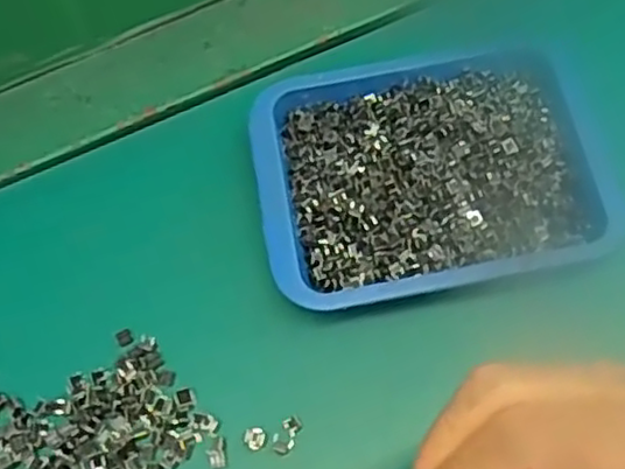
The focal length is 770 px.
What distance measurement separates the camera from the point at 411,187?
13.49 inches

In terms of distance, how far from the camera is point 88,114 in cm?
39.5

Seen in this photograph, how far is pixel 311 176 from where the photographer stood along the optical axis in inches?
14.04

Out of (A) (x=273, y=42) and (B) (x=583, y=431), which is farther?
(A) (x=273, y=42)

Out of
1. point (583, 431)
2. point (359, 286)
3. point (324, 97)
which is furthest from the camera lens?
point (324, 97)

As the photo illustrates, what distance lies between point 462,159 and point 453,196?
0.019 metres

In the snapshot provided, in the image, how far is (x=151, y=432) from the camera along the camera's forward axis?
0.331 m

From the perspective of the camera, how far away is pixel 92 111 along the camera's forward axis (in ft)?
1.298

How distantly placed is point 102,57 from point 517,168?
219 millimetres

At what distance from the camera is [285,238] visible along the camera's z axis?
1.120 feet

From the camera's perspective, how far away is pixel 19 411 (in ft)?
1.116

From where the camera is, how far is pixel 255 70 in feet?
1.311

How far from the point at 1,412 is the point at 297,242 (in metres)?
0.148

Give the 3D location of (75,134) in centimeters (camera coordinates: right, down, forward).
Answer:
(-11.9, -5.0, 39.2)

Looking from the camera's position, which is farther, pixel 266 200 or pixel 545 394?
pixel 266 200

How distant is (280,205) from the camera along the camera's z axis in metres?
0.347

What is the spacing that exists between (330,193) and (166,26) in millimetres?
135

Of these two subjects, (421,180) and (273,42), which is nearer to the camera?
(421,180)

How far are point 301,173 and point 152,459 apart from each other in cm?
14.1

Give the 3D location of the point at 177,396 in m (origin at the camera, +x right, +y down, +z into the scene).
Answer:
(-0.058, 0.070, 0.337)

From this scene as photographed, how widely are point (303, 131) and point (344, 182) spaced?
3.6 centimetres

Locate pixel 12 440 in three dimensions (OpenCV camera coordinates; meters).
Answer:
(-0.128, 0.088, 0.334)

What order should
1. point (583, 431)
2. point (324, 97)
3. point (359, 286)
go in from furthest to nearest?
point (324, 97) → point (359, 286) → point (583, 431)
